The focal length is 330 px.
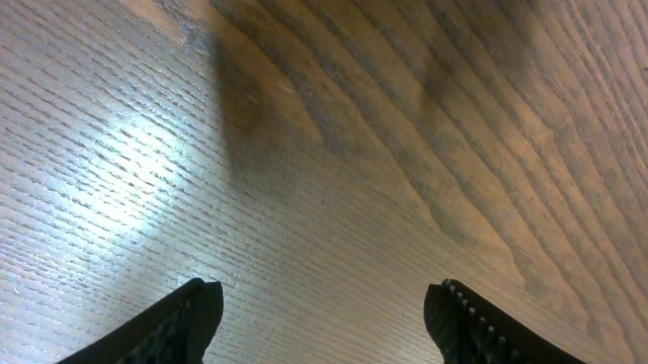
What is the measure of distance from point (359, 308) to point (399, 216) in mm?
58

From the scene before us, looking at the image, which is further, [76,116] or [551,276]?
[551,276]

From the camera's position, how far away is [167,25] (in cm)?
10.6

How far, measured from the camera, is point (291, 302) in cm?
16.5

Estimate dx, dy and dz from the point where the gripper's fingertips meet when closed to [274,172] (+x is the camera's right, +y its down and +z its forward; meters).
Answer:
(-0.020, -0.038, 0.040)

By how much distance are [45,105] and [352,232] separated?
0.126 metres

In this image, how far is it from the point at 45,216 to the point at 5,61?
5.5 centimetres

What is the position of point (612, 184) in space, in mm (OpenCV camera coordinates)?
(158, 1, 180)

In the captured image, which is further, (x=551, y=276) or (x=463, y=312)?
(x=551, y=276)

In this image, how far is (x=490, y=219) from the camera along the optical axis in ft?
0.561

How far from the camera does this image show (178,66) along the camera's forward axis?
0.112 metres

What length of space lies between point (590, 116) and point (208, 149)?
17.7 cm

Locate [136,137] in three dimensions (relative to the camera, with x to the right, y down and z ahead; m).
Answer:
(-0.069, -0.016, 0.118)

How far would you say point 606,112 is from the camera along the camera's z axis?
0.521 feet

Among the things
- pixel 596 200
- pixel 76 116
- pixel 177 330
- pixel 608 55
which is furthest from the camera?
pixel 596 200

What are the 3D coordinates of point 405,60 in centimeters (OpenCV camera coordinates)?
(3.1, -4.8, 12.7)

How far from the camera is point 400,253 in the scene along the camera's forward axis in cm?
16.7

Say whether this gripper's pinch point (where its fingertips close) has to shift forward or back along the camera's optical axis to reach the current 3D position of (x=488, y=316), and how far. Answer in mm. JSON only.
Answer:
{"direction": "back", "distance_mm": 24}

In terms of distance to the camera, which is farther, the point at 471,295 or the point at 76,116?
the point at 76,116

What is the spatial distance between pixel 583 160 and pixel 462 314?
0.139 m

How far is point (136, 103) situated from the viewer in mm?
113

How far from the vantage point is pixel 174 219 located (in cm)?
13.4

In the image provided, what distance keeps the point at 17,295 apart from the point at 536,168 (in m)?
0.239

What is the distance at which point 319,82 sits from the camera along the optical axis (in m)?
0.124

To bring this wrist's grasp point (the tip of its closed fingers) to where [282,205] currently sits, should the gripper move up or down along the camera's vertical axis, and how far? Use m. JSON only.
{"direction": "up", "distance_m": 0.024}

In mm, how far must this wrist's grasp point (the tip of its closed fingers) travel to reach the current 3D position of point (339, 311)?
88

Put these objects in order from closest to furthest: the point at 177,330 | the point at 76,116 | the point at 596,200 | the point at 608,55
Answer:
the point at 177,330, the point at 76,116, the point at 608,55, the point at 596,200
